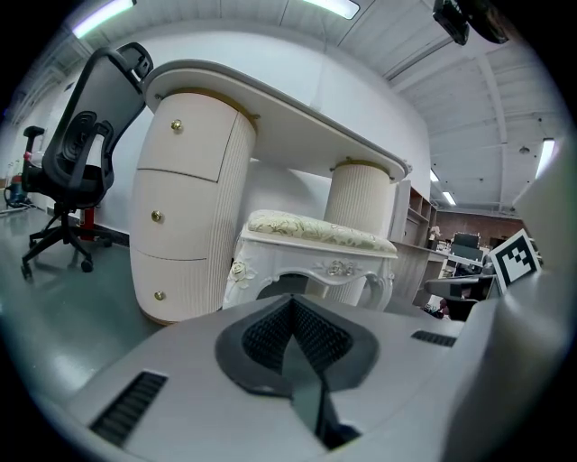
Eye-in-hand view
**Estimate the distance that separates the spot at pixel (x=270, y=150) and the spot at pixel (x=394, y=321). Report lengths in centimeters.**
68.3 centimeters

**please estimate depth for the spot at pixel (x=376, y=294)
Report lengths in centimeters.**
28.0 centimeters

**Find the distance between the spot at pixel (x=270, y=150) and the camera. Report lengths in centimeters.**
57.5 centimeters

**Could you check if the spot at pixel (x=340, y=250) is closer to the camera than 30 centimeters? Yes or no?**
yes

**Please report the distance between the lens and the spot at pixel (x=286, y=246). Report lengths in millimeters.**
187 millimeters

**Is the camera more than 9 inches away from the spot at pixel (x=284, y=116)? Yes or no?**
yes

